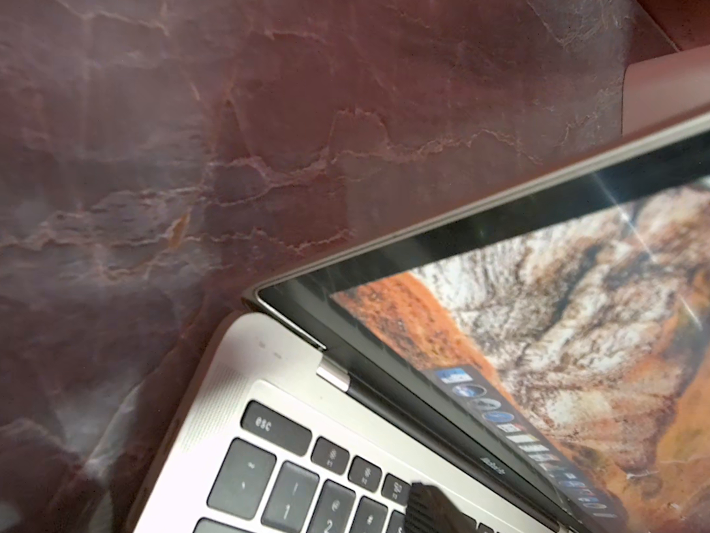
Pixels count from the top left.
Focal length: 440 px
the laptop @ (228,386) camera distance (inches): 4.2
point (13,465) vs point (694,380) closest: point (13,465)
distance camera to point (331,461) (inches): 5.3
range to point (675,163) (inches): 2.9
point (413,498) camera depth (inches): 4.0
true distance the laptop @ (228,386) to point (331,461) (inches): 1.8
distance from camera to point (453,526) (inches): 3.4
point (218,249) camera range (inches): 4.4
